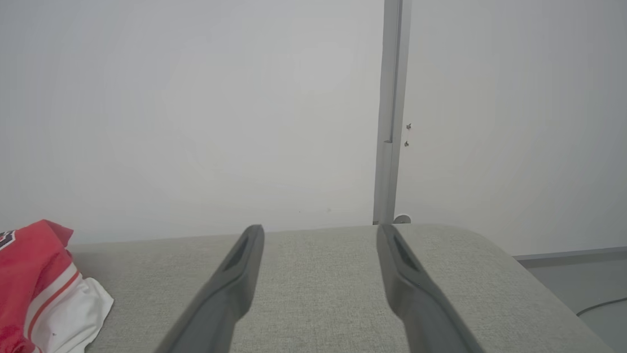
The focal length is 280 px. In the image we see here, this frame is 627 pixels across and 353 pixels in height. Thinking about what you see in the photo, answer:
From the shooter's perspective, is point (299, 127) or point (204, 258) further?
point (299, 127)

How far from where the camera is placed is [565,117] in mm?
614

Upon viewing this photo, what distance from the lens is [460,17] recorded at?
0.52 metres

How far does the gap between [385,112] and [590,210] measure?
651 millimetres

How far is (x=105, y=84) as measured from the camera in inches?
18.28

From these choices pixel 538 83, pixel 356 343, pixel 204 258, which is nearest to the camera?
pixel 356 343

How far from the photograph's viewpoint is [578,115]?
0.61 m

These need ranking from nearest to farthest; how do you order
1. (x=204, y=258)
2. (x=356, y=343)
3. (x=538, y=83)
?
(x=356, y=343) → (x=204, y=258) → (x=538, y=83)

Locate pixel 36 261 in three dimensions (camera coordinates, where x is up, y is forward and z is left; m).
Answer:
(-0.081, 0.251, 0.265)

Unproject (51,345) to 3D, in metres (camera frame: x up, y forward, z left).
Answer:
(-0.151, 0.230, 0.234)

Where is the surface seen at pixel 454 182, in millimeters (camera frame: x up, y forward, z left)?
(-15, 648, -330)

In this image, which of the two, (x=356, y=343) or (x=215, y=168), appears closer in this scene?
(x=356, y=343)

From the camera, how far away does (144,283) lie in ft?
1.09

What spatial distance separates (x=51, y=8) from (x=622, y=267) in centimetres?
147.0

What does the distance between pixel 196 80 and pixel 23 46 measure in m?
0.28

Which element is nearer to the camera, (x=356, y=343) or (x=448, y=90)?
(x=356, y=343)

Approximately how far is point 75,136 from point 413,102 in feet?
2.12

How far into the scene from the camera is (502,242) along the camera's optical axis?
0.72 m

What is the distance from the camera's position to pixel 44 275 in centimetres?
25.1

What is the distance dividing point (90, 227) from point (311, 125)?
1.646ft

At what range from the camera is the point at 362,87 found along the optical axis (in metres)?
0.51

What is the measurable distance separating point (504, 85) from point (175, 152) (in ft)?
2.23

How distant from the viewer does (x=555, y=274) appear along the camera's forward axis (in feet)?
2.51
